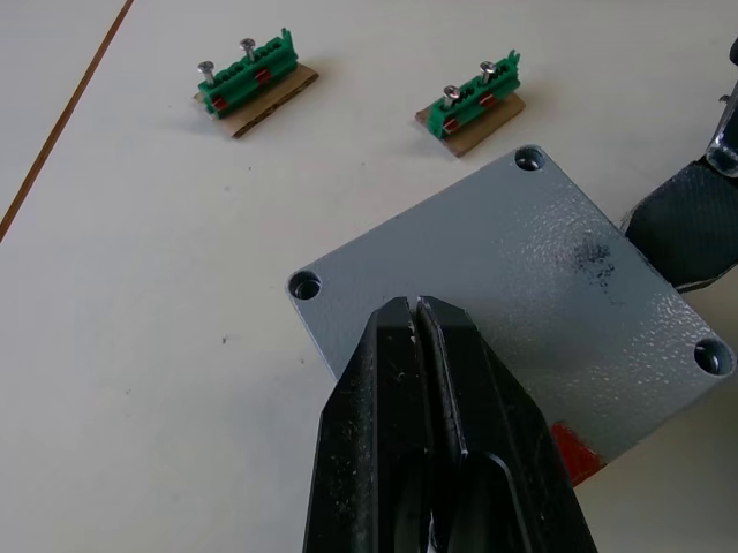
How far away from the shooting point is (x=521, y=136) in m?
0.198

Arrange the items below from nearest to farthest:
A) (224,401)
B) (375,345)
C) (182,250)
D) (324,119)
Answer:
(375,345), (224,401), (182,250), (324,119)

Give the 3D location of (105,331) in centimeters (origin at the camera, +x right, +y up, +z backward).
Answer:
(-9.2, -1.9, -15.7)

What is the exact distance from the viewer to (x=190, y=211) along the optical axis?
0.590 ft

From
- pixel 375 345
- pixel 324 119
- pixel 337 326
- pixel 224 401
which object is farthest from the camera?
pixel 324 119

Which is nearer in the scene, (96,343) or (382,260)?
(382,260)

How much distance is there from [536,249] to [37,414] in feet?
0.529

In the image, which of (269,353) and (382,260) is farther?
(269,353)

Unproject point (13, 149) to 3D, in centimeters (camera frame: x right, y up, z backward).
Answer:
(-15.1, 5.4, -18.9)

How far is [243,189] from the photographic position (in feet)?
0.606

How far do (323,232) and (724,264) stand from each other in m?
0.127

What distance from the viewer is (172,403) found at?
0.147 meters

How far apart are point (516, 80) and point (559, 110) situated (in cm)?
2.7

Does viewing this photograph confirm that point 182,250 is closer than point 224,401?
No

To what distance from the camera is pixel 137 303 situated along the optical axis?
6.38 inches

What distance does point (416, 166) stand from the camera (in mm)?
191

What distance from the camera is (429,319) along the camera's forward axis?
0.089 meters

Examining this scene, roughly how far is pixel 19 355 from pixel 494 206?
0.534ft

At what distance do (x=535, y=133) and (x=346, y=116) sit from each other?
0.275 feet

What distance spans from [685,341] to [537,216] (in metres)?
0.044

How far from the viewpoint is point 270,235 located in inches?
6.91

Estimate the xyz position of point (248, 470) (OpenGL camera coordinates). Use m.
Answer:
(-0.037, -0.060, -0.139)

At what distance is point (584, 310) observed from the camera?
0.345 feet
